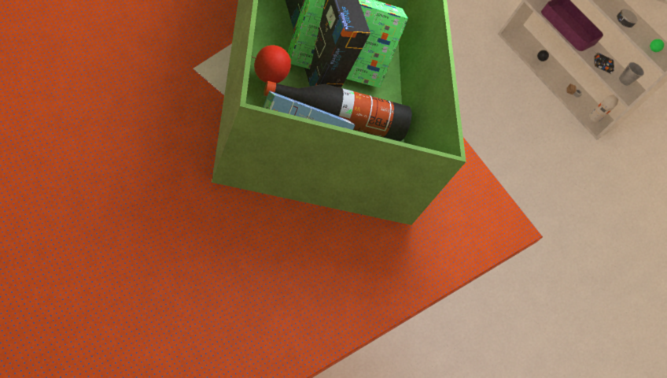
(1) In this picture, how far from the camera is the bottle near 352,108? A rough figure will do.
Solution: Its depth is about 1.4m.
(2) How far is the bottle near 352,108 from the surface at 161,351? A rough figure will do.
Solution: About 0.6m apart.
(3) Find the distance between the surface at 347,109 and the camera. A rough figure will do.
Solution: That's 1.4m.
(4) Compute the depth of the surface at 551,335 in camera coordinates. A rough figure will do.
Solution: Approximately 2.5m.
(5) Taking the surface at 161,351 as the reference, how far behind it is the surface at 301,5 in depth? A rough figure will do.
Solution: It's 0.4m deeper.
